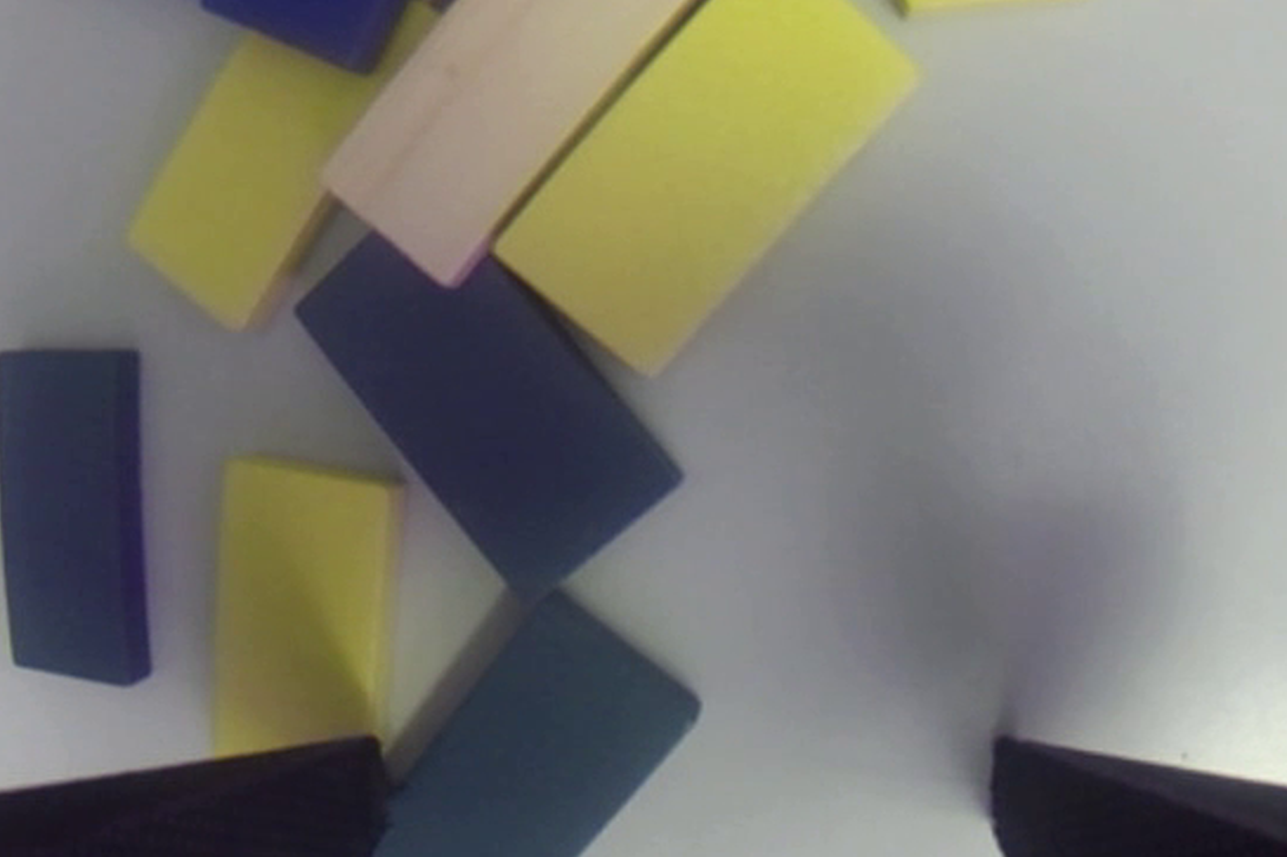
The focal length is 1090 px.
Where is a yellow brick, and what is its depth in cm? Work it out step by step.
Position in the image: (771, 88)
Opposite edges: (628, 88), (785, 228)
Size in the image = √((785 − 628)² + (228 − 88)²) = 210 px
True size ≈ 2.1 cm
Depth = focal length × true size ÷ size in the image = 1090 × 2.1 ÷ 210 = 10.9 cm
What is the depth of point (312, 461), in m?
0.119
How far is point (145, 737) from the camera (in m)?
0.128
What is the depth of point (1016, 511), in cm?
11.1
